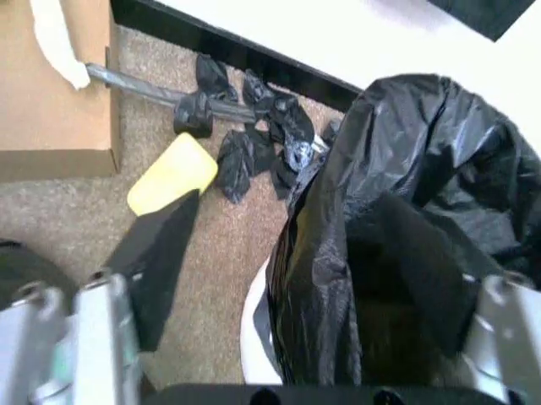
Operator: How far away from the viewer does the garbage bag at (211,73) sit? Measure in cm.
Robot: 46.0
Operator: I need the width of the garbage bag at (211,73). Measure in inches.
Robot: 2.1
